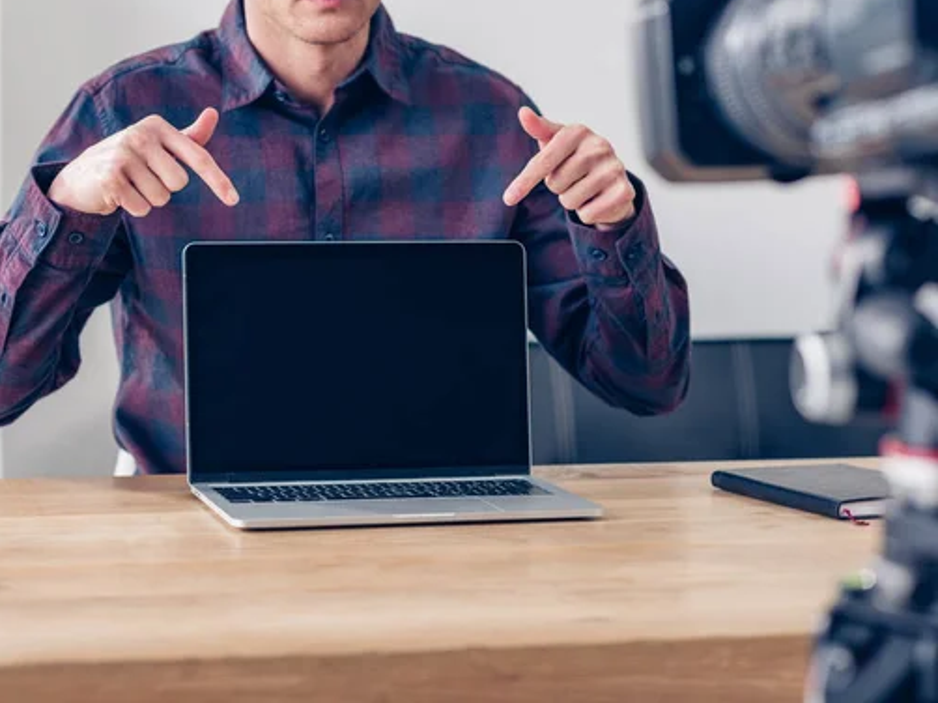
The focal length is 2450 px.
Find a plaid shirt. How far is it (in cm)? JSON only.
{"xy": [296, 189], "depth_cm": 249.9}
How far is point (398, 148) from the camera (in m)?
2.531
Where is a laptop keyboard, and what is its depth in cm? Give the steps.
Location: (376, 490)
Opposite edges: (219, 494), (544, 490)
Size in pixels = √((544 - 219)² + (494 - 490)²) = 325 px
Actual size ≈ 27.2 cm
Depth = focal length × actual size / size in pixels = 2450 × 27.2 / 325 = 205.0 cm
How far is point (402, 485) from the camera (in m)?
2.090
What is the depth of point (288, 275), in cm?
210.8
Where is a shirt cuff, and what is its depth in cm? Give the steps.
Location: (60, 227)
Opposite edges: (27, 197), (99, 262)
Size in pixels = √((99 - 27)² + (262 - 197)²) = 97 px
Actual size ≈ 8.8 cm
Depth = focal length × actual size / size in pixels = 2450 × 8.8 / 97 = 222.3 cm
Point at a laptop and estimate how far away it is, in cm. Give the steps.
Location: (363, 384)
Opposite edges: (187, 354), (598, 507)
Size in pixels = √((598 - 187)² + (507 - 354)²) = 439 px
Actual size ≈ 37.9 cm
Depth = focal length × actual size / size in pixels = 2450 × 37.9 / 439 = 211.5 cm
